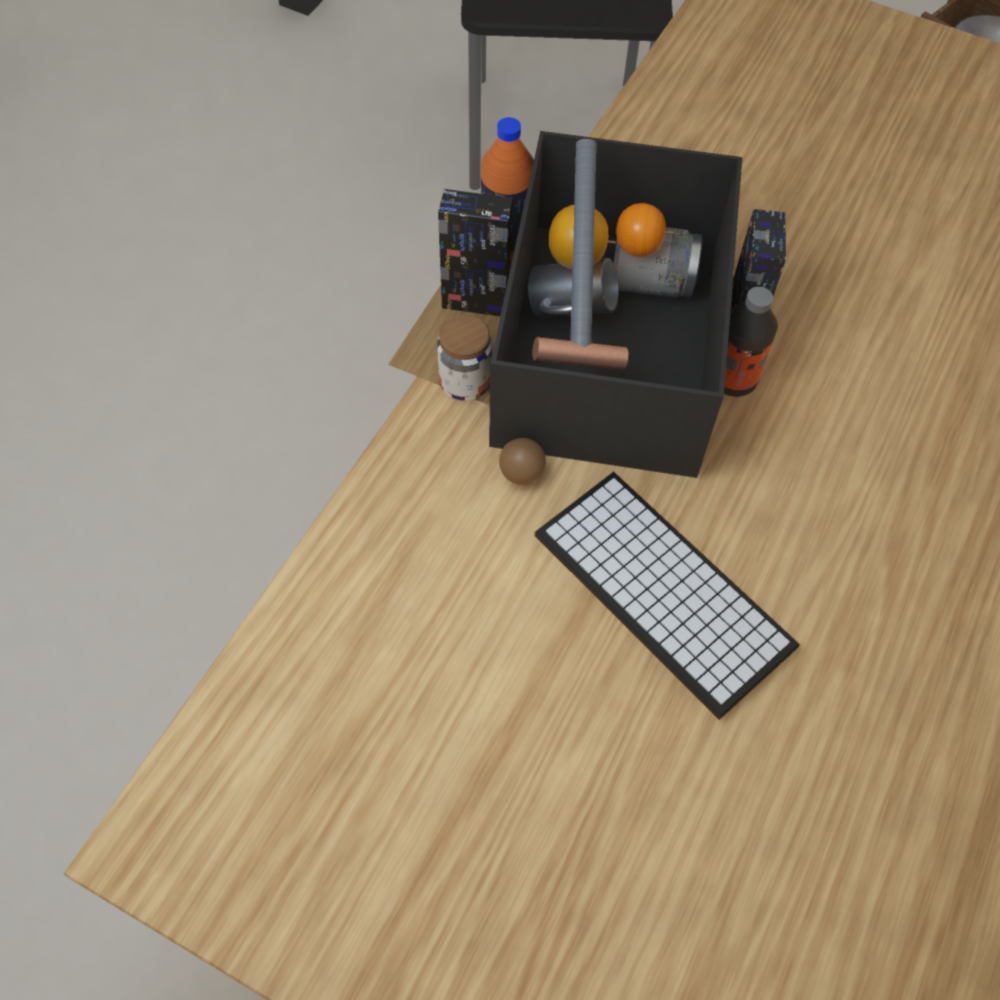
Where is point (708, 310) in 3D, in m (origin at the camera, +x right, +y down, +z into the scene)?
(0.281, -0.255, 1.510)

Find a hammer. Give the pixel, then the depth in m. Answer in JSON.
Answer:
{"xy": [582, 279], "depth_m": 1.325}

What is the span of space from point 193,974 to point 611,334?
121.0 cm

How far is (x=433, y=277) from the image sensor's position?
2.548 metres

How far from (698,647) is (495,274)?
0.538 m

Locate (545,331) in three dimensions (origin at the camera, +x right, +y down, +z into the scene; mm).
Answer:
(60, -223, 1487)

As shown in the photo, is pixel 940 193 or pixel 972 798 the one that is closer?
pixel 972 798

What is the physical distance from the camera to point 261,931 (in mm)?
1103

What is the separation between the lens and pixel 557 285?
143.1 cm

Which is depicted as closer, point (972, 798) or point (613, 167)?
point (972, 798)

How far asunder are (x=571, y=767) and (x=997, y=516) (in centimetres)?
61.3

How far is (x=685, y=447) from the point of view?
132.6 cm

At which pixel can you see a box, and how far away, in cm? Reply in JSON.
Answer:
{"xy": [474, 251], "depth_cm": 140.1}

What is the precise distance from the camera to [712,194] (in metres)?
1.477

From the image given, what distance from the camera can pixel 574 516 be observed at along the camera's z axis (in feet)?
4.358

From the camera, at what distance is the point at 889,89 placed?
174.7 cm

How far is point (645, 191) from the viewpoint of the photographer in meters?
1.492

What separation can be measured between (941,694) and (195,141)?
7.357ft

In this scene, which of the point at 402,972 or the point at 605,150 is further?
the point at 605,150
